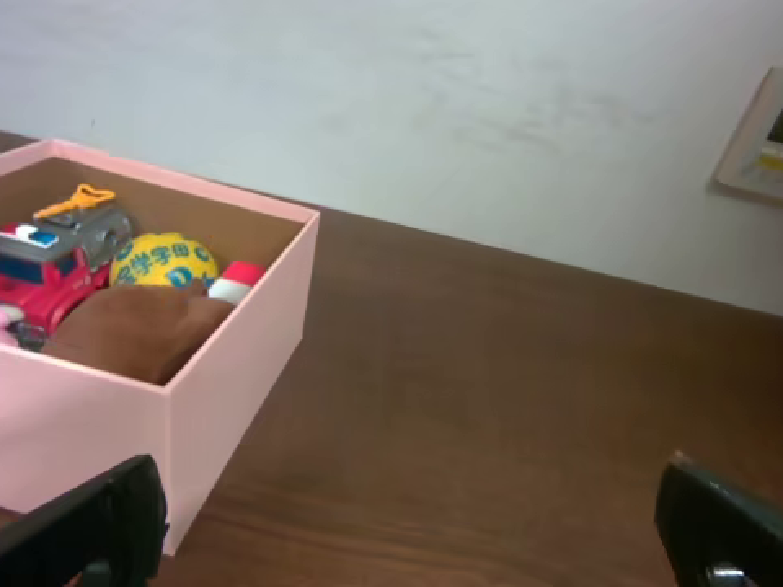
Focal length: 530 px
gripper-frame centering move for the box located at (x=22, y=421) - 15.5 centimetres to the left and 6.0 centimetres down
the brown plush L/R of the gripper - Left
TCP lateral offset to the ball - 15.9 centimetres to the left
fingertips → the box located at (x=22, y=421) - 18.9 centimetres
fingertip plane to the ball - 23.2 centimetres
